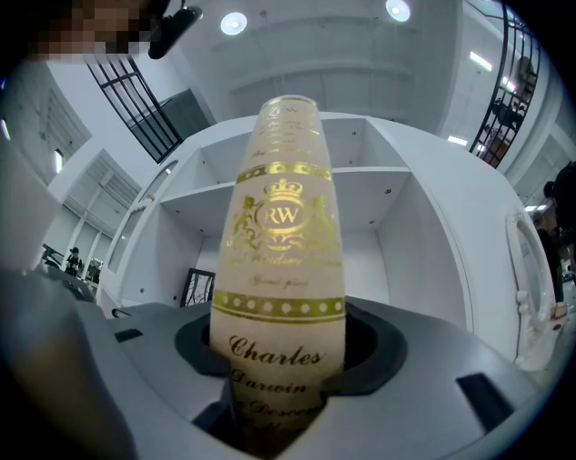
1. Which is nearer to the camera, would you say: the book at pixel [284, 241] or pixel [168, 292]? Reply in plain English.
In the depth comparison of the book at pixel [284, 241] and pixel [168, 292], the closer one is the book at pixel [284, 241].
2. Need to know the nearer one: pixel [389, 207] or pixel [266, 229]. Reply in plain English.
Comparing pixel [389, 207] with pixel [266, 229], the nearer to the camera is pixel [266, 229].
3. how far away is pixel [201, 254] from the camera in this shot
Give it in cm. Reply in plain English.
From the look of it, pixel [201, 254] is 50.8 cm from the camera.
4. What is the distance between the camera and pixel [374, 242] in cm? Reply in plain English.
Pixel [374, 242] has a depth from the camera of 39.4 cm.
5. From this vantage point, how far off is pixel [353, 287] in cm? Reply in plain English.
The distance from the camera to pixel [353, 287] is 34.9 cm.
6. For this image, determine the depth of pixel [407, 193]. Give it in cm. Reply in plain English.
The distance between the lens and pixel [407, 193] is 23.2 cm.
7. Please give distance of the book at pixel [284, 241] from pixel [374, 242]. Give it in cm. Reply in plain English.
As the crow flies, the book at pixel [284, 241] to pixel [374, 242] is 44.0 cm.
